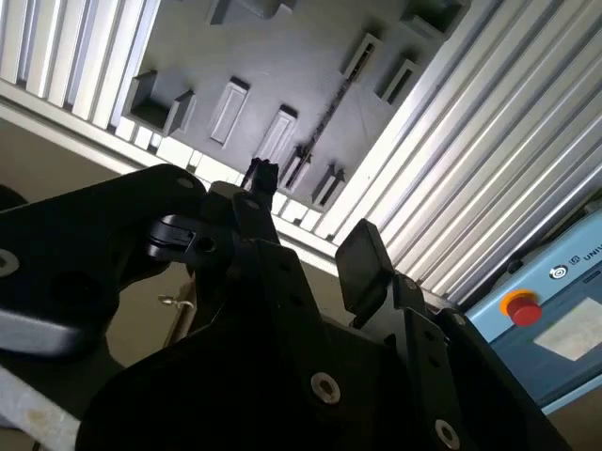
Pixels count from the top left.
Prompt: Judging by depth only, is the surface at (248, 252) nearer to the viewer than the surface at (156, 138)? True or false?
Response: true

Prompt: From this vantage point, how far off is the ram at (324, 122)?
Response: 32.5 cm

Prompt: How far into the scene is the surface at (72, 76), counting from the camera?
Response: 32.1 cm

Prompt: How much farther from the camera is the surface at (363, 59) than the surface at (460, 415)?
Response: 21.1 cm

